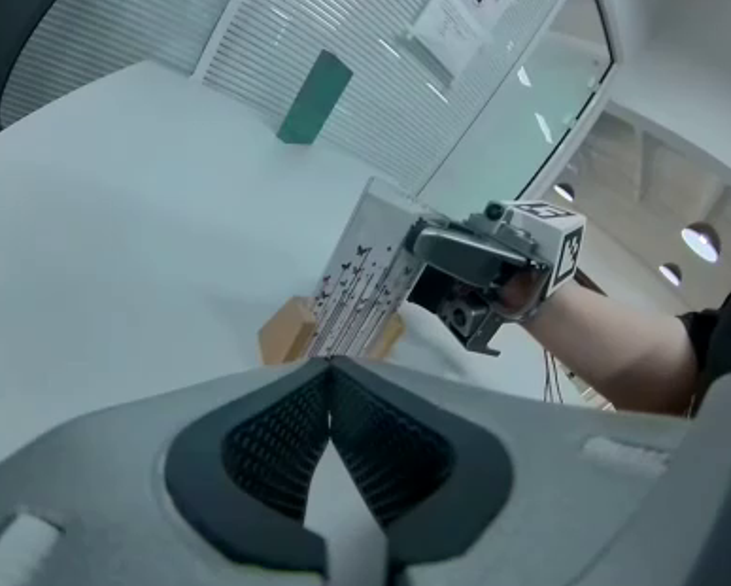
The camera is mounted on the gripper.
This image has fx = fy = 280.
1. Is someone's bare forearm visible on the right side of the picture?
Yes, a bare forearm is visible on the right.
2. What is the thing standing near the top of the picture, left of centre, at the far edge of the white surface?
A green block
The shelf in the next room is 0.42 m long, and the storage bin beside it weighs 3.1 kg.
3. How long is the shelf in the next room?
The shelf in the next room is 0.42 m long.
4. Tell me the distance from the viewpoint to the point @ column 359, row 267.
19.0 cm
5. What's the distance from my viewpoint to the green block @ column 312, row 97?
58.2 cm
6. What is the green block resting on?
The green block is on the white table.
